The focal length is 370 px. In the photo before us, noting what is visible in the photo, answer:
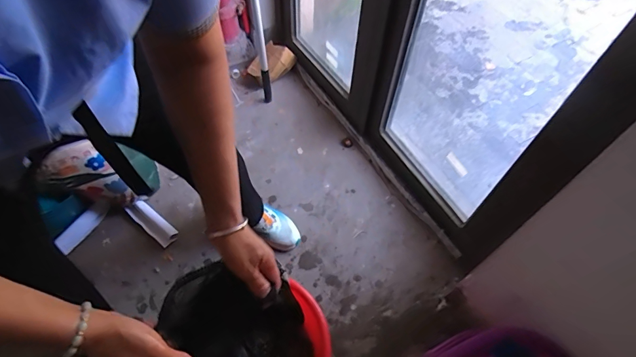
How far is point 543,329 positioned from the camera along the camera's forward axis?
79.6 centimetres

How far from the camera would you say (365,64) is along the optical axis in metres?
1.157

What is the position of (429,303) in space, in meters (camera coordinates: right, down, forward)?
(0.307, 0.350, 1.060)

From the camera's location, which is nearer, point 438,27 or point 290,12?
point 290,12

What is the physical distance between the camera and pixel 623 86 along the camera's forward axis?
62.6 cm

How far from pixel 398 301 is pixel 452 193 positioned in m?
0.412

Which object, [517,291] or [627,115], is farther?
[517,291]

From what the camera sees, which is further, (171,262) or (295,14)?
(295,14)

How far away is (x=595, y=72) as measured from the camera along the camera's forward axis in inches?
26.60

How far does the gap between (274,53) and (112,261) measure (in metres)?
0.971

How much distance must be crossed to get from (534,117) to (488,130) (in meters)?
0.192

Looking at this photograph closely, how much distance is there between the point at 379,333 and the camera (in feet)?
3.333

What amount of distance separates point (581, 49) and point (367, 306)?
160.3 centimetres

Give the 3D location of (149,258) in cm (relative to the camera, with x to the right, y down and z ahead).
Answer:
(-53.0, 25.0, 112.5)

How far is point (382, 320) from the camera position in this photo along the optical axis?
40.66 inches

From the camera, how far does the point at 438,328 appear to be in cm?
101.4

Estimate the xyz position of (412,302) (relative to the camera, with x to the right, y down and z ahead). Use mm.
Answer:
(262, 349, 1060)

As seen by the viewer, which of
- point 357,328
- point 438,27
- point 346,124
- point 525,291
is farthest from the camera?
point 438,27

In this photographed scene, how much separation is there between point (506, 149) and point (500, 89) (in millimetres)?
301

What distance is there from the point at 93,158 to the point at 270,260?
0.749m

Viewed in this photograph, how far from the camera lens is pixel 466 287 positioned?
3.086 ft

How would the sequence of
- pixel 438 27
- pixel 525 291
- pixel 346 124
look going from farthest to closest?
pixel 438 27 → pixel 346 124 → pixel 525 291

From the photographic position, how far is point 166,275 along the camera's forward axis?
109.6 centimetres
